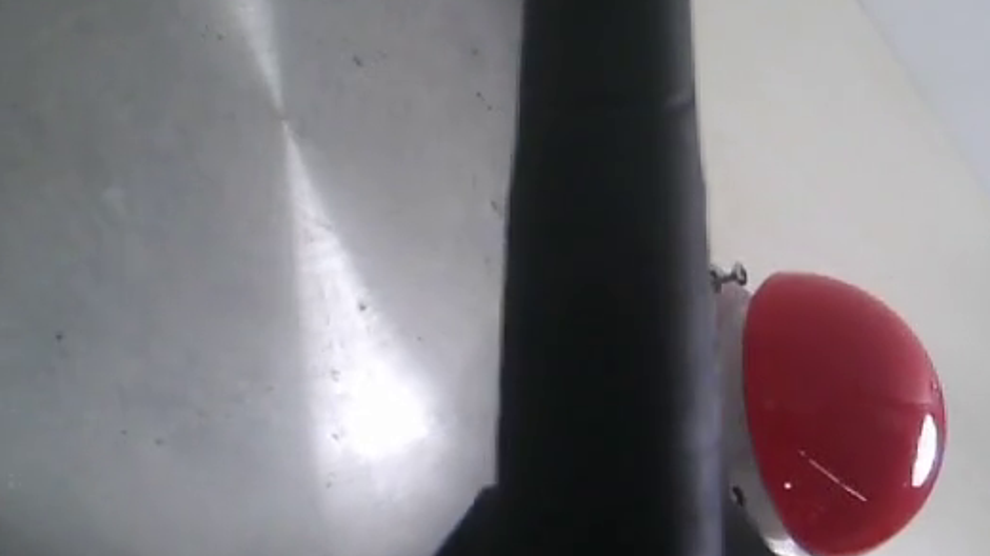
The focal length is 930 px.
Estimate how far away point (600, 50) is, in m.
0.081
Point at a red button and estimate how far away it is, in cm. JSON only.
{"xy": [842, 391], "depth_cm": 26.7}
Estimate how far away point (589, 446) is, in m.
0.075
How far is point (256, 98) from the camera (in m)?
0.182
